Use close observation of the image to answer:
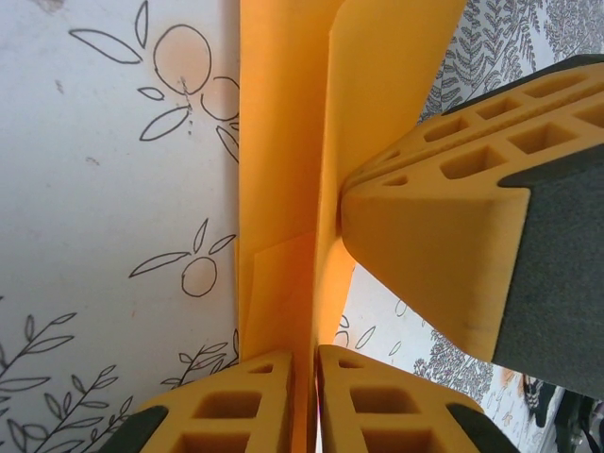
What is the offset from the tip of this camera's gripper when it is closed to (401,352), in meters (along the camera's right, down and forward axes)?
(0.036, 0.011, 0.041)

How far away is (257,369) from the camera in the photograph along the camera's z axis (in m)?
0.079

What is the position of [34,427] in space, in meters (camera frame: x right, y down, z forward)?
(-0.043, 0.033, 0.060)

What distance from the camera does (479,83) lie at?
152 mm

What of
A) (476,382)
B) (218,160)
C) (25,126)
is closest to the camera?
(25,126)

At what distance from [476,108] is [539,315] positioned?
0.054m

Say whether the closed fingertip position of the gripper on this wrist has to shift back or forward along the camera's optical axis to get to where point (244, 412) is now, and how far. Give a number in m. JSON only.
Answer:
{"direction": "back", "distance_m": 0.021}

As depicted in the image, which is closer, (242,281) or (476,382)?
(242,281)

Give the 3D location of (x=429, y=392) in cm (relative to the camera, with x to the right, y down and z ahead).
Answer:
(2.4, 3.0, 6.8)

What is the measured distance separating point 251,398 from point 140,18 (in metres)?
0.071

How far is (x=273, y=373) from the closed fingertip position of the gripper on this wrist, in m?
0.019

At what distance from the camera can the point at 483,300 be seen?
63 millimetres

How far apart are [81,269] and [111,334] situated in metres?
0.013

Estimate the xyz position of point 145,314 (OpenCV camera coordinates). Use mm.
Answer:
(-29, 17, 70)

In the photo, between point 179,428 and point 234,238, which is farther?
point 234,238

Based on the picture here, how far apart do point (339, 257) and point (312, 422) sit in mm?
40

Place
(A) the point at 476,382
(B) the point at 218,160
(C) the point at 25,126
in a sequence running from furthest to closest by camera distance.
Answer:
(A) the point at 476,382 > (B) the point at 218,160 > (C) the point at 25,126

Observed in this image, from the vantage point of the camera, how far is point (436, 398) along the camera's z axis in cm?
6.5

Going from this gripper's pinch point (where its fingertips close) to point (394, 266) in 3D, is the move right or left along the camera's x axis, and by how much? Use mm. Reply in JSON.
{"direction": "right", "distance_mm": 18}

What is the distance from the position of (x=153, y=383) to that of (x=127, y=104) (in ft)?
0.173

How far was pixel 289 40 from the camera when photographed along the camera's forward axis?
78 millimetres

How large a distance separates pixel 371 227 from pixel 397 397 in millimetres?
34

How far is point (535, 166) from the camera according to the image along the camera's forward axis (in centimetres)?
5.6

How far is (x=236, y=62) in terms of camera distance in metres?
0.076

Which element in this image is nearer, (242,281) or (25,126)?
(25,126)

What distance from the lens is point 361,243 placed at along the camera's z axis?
82mm

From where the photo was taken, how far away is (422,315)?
75 millimetres
